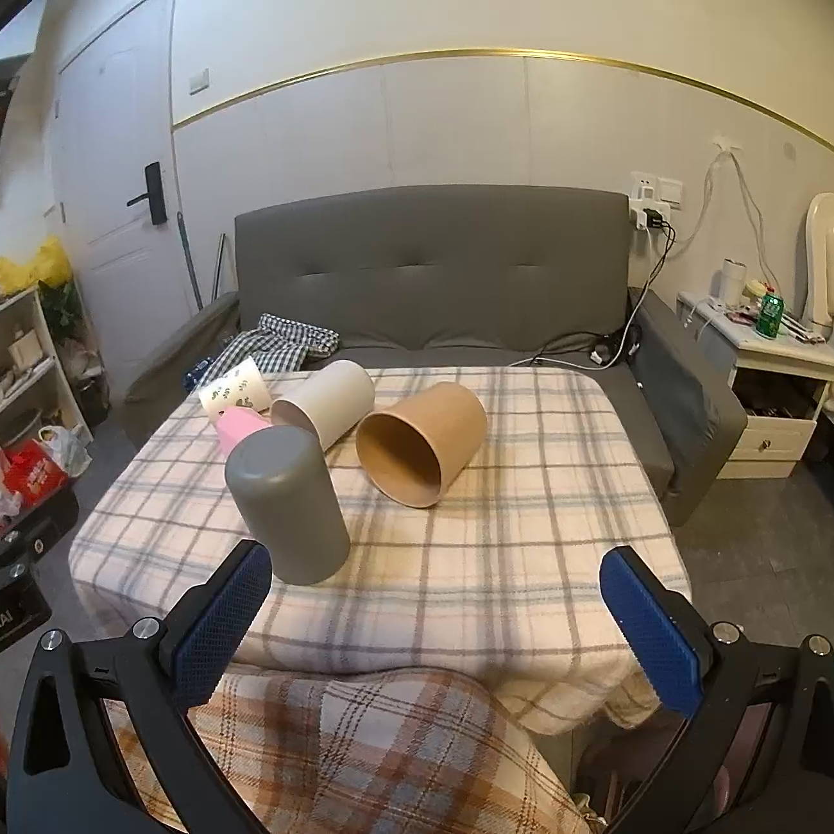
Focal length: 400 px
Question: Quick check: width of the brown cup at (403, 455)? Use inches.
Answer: 3.2 inches

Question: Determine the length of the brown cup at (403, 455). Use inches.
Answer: 4.5 inches

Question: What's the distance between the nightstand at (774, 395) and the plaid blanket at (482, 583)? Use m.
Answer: 1.340 meters

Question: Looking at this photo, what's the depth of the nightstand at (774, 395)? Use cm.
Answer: 97.5 centimeters

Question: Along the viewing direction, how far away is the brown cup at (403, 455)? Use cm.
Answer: 37.2 centimeters

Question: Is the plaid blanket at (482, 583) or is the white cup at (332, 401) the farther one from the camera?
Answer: the white cup

